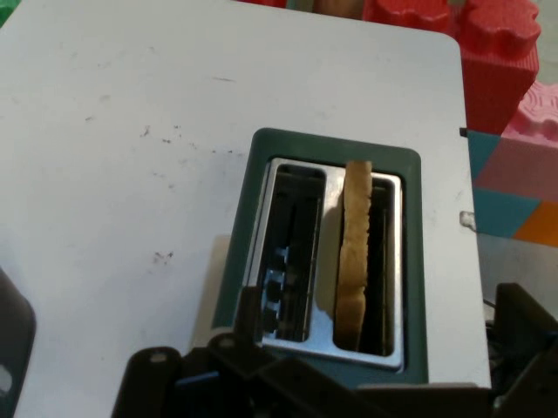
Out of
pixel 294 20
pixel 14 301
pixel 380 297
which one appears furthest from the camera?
pixel 294 20

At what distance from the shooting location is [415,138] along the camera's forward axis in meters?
0.61

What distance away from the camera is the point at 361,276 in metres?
0.27

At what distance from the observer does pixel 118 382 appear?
1.378 feet

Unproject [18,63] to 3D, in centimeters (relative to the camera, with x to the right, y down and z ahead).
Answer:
(-30.3, -16.9, 61.9)

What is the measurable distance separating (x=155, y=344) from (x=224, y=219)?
13.8 centimetres

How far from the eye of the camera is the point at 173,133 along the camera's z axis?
577 millimetres

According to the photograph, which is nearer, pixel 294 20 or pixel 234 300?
pixel 234 300

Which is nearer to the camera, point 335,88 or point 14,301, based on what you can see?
point 14,301

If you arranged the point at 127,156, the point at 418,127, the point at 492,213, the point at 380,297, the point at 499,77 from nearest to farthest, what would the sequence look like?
the point at 380,297, the point at 127,156, the point at 418,127, the point at 499,77, the point at 492,213

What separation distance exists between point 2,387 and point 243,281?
20.8 cm

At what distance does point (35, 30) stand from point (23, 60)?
58 millimetres

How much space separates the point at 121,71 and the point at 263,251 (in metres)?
0.40

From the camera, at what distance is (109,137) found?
0.57 meters

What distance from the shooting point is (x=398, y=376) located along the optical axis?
277 mm

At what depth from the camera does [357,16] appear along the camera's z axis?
0.89 m

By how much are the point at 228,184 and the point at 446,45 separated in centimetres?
38.0

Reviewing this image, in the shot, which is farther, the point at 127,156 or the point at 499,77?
the point at 499,77

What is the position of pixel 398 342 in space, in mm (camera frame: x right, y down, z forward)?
(64, 73, 288)

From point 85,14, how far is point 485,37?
0.60 meters

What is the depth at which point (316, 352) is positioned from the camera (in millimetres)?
280

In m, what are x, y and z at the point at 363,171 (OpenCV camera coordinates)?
(0.048, -0.021, 0.303)

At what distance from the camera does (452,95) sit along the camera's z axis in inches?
25.89
